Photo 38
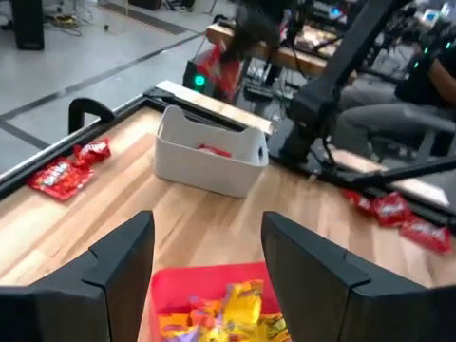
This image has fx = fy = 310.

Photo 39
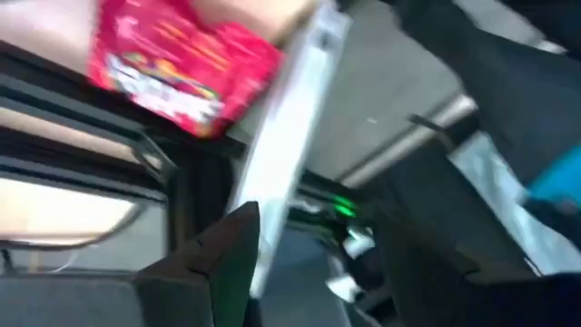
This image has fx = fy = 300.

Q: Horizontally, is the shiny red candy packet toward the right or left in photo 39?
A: Left.
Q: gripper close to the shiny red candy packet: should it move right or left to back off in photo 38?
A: Right.
